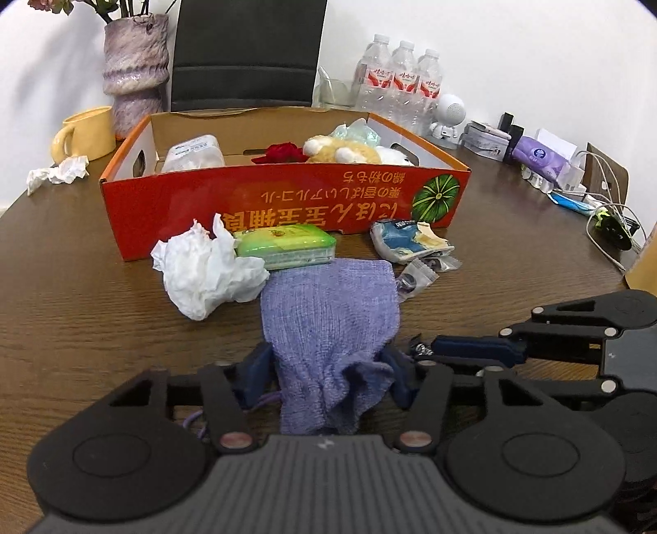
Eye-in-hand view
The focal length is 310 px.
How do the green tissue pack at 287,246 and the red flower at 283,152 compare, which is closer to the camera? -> The green tissue pack
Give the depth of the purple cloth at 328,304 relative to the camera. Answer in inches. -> 6.7 inches
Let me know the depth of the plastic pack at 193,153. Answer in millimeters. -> 272 millimeters
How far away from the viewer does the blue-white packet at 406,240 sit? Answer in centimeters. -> 25.9 centimeters
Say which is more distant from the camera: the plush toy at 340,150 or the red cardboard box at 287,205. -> The plush toy
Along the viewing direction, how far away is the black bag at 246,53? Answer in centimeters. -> 41.2 centimeters
